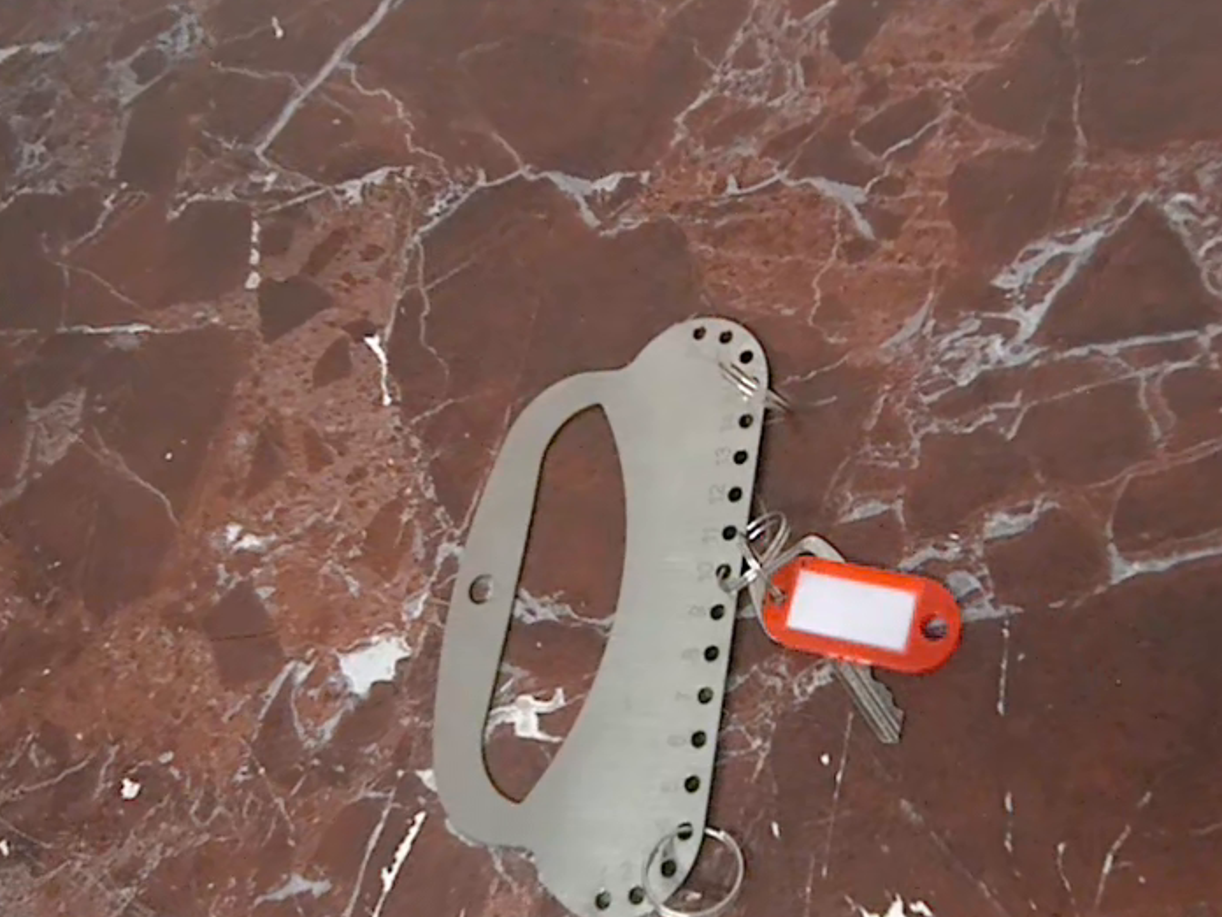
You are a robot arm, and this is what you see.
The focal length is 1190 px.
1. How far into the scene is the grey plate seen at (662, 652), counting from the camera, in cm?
30 centimeters
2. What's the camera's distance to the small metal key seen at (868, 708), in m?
0.28 meters
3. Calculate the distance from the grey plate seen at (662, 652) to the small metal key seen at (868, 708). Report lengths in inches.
2 inches
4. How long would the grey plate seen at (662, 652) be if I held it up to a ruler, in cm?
14 centimeters
